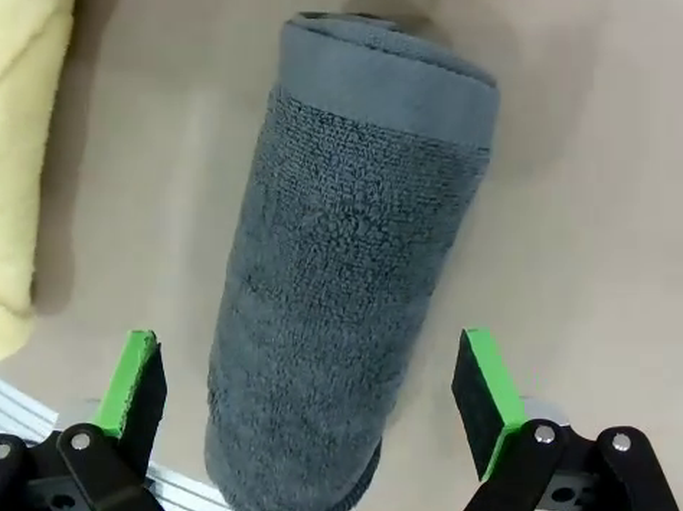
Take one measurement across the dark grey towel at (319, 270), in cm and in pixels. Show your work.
Real span ≈ 7.1 cm
Opposite edges: (233, 250), (430, 296)
Span in pixels = sqrt((430 - 233)^2 + (296 - 250)^2) = 202 px
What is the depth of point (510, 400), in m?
0.105
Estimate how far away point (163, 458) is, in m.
0.289
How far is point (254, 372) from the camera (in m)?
0.176
